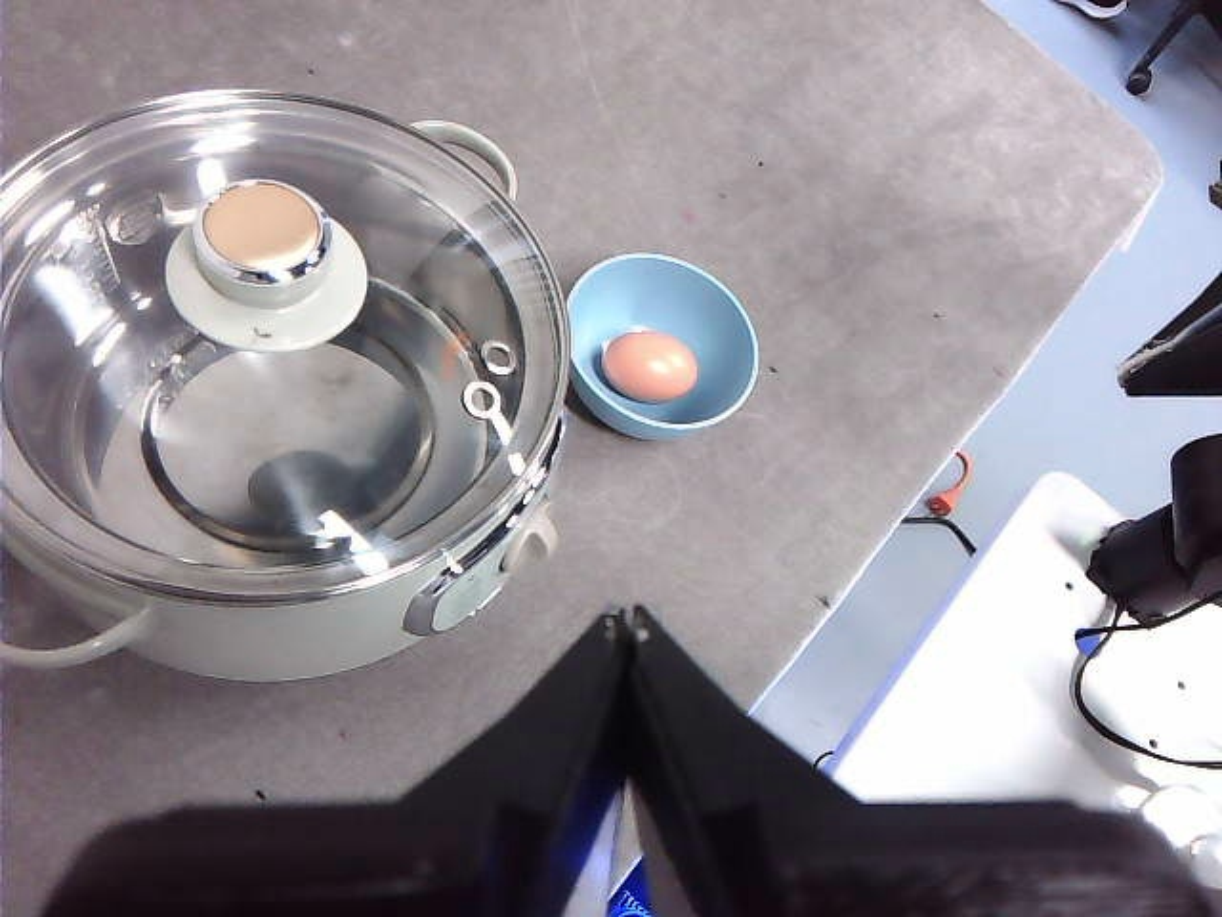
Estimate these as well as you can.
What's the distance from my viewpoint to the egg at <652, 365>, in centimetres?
50.9 centimetres

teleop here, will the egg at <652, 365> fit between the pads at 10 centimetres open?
Yes

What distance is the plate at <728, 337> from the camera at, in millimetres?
532 millimetres

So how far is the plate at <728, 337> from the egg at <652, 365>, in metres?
0.057 metres

